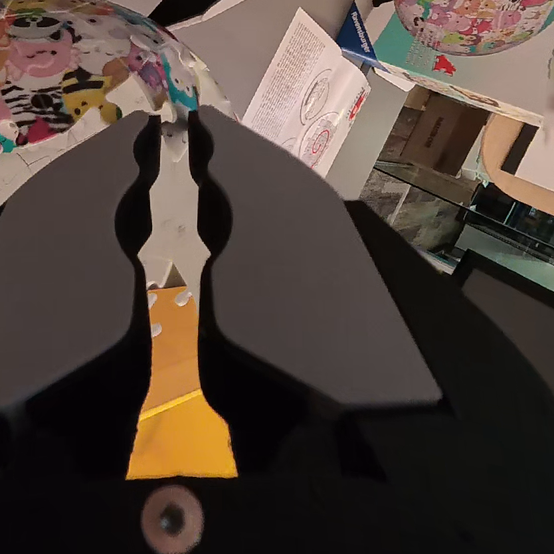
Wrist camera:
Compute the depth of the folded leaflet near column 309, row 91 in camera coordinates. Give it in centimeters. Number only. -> 42.3
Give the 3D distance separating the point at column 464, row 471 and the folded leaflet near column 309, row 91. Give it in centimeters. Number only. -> 39.5
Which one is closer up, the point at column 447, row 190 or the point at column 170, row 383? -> point at column 170, row 383
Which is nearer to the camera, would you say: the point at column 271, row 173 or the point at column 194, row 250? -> point at column 271, row 173
